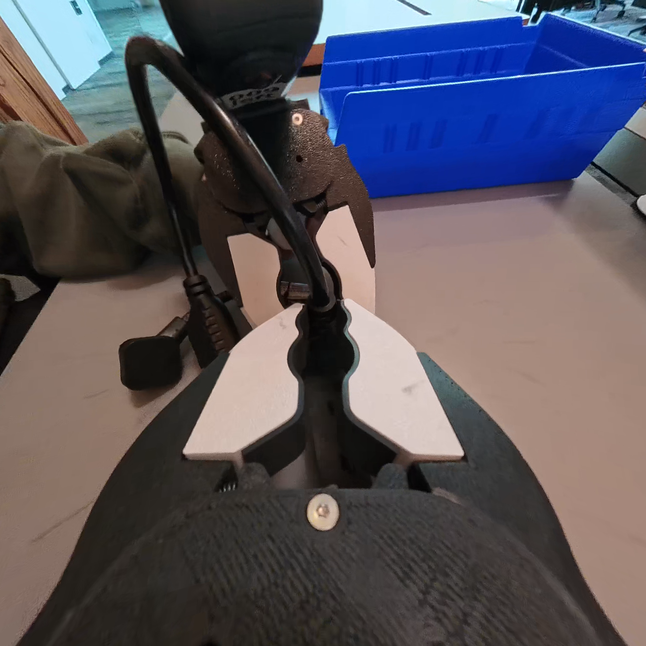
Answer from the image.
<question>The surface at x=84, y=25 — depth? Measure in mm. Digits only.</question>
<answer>3314</answer>
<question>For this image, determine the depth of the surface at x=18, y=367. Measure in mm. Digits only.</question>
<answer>213</answer>
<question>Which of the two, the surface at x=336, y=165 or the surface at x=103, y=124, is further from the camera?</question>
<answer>surface at x=103, y=124</answer>
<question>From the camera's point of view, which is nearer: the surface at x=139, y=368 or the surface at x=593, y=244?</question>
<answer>surface at x=139, y=368</answer>
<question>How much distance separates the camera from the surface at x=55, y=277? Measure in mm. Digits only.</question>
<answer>282</answer>
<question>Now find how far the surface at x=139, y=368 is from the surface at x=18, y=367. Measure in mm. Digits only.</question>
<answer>124</answer>
